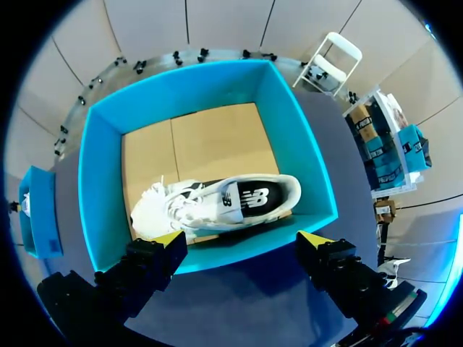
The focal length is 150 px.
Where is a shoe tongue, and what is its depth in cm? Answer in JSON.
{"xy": [221, 204], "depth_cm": 19.1}
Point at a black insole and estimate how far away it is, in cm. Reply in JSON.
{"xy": [261, 196], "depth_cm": 26.3}
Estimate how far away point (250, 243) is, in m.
0.19
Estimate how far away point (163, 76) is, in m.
0.19
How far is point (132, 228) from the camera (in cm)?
25.5
